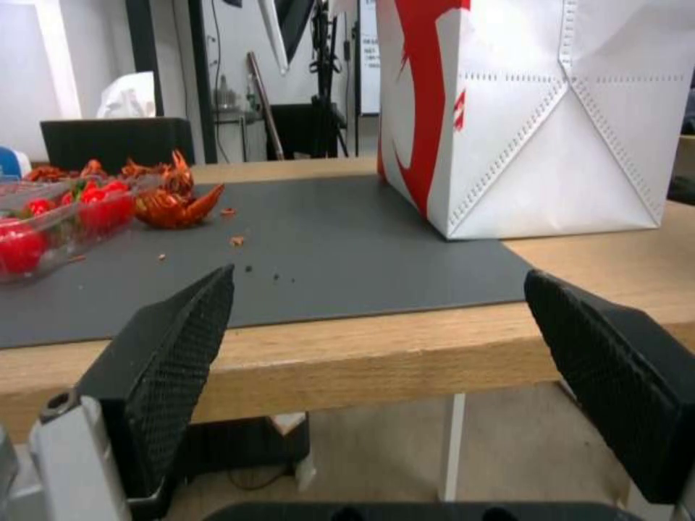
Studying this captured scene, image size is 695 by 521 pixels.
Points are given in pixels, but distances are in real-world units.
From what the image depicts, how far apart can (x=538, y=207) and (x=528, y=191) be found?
15mm

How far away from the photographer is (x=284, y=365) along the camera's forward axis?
0.164 m

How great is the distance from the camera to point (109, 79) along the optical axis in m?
0.813

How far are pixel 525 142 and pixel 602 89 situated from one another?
66 millimetres

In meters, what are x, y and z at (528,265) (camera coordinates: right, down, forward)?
(0.121, 0.003, 0.236)

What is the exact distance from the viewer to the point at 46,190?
35.8cm

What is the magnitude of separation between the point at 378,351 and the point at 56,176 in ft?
1.640

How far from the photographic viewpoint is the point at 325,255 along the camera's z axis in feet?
0.905

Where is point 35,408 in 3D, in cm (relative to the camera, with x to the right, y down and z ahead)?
(-14.2, 5.0, 15.7)

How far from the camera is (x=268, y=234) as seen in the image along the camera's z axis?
1.069 feet

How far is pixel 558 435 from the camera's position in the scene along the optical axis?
1.221 m

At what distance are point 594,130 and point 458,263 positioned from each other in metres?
0.145

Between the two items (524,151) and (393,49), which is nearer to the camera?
(524,151)

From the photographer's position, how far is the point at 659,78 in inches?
10.58

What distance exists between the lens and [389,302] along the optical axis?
0.672 feet

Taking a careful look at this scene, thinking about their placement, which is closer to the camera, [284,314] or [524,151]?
[284,314]

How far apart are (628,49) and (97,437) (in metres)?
0.356

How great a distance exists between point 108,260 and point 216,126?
5.362 feet

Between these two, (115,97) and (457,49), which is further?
(115,97)

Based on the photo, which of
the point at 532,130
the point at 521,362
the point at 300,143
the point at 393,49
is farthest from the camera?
the point at 300,143

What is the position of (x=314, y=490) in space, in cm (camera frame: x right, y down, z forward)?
(-10.5, 52.2, 105.4)

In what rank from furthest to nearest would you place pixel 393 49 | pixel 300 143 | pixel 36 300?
1. pixel 300 143
2. pixel 393 49
3. pixel 36 300

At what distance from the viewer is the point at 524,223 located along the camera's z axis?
28.8 centimetres
